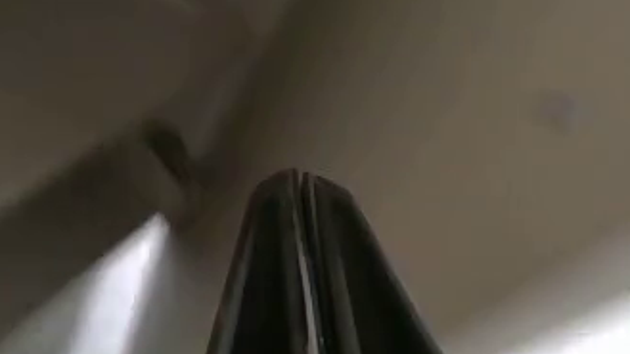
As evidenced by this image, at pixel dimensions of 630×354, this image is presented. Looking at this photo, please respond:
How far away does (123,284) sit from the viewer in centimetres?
74.8

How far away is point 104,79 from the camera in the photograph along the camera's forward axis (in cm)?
43.2

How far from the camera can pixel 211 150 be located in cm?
64.3

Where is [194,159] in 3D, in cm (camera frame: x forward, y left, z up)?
(65.9, 13.0, 1.8)

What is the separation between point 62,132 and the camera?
387 mm

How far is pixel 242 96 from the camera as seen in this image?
1.966ft

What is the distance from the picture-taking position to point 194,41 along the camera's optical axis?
20.07 inches

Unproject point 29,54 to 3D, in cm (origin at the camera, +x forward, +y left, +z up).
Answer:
(40.5, 19.0, 8.2)

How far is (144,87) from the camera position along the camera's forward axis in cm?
44.8

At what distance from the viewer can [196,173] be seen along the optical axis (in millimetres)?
662

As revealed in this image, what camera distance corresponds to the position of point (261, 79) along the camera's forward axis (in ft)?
1.91
